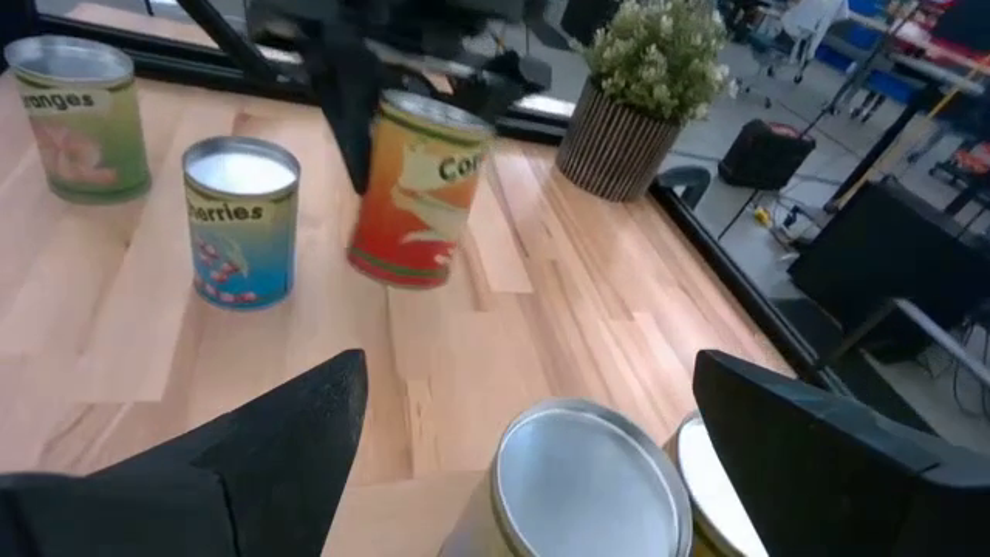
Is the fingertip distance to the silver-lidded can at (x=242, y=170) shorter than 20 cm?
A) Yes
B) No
B)

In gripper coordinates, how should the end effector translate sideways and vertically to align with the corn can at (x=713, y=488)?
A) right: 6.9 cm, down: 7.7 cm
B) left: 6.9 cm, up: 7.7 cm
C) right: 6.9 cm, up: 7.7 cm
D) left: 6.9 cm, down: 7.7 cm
A)

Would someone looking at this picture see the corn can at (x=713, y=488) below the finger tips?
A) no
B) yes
B)

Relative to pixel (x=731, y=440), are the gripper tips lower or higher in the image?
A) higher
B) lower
A)

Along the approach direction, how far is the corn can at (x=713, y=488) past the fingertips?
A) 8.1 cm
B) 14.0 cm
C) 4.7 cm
C)

